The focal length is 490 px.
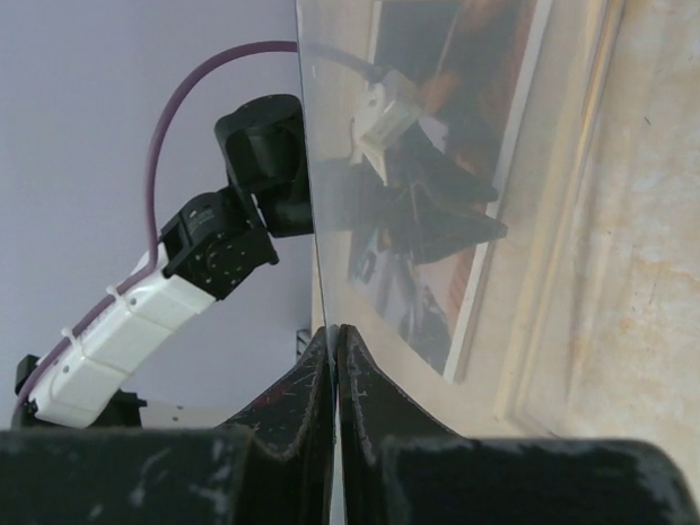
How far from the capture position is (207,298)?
0.420 meters

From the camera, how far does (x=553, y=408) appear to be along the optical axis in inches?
17.17

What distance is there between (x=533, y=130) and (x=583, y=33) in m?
0.081

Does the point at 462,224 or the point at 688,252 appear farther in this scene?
the point at 462,224

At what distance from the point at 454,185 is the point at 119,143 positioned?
0.560 metres

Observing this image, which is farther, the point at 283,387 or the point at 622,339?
the point at 622,339

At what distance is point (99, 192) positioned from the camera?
2.490 ft

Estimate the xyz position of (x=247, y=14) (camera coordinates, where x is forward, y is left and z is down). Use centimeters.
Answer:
(80.8, 17.0, -41.3)

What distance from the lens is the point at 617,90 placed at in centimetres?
36.4

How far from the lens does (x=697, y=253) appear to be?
0.322m

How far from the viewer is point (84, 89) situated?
2.371 ft

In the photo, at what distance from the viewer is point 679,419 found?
34.0 cm

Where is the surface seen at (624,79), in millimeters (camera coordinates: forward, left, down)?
(358, -204, -135)

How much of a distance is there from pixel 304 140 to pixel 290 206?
0.056 m

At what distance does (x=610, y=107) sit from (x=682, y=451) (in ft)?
0.838

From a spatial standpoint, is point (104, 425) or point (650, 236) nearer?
point (650, 236)

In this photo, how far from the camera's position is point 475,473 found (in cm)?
3.1
